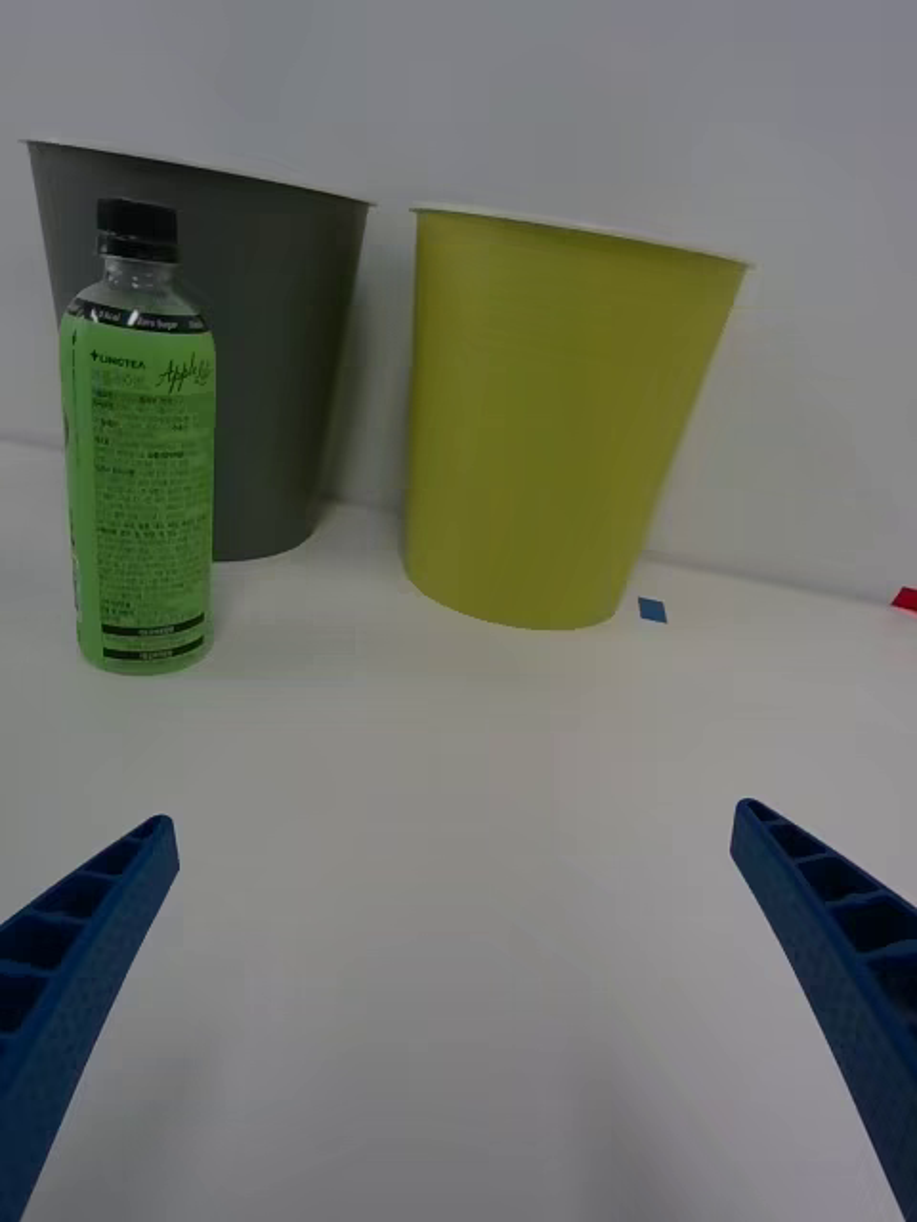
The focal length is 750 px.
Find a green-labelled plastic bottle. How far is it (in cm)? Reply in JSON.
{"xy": [138, 379], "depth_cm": 29.8}
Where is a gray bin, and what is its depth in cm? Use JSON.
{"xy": [276, 287], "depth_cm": 41.6}
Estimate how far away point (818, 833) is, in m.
0.339
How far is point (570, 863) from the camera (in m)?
0.295
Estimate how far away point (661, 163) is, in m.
0.503
